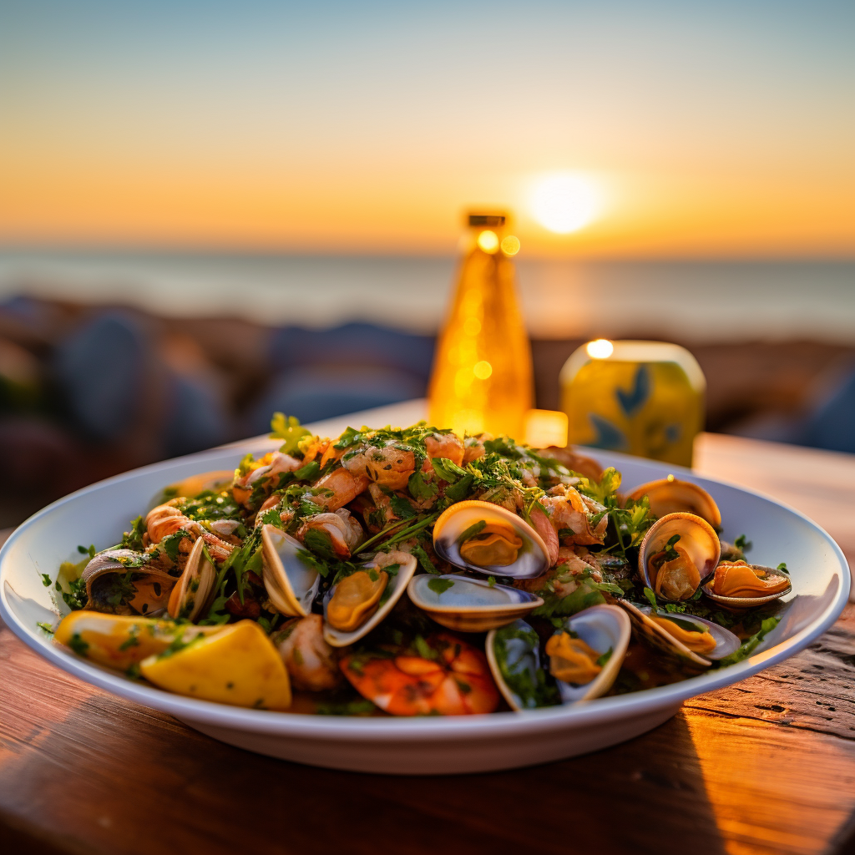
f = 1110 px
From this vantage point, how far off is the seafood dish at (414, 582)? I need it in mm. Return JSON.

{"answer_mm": 363}

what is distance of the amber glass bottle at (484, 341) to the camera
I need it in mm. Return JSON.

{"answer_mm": 661}

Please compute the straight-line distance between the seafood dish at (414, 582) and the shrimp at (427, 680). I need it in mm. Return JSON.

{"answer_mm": 38}

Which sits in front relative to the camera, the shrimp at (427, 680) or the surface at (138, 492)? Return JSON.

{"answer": "shrimp at (427, 680)"}

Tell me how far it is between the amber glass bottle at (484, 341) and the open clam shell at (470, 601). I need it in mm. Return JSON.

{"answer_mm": 327}

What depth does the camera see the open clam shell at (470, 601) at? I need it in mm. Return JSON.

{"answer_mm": 353}

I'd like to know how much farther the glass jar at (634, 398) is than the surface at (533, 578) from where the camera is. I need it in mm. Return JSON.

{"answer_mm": 240}

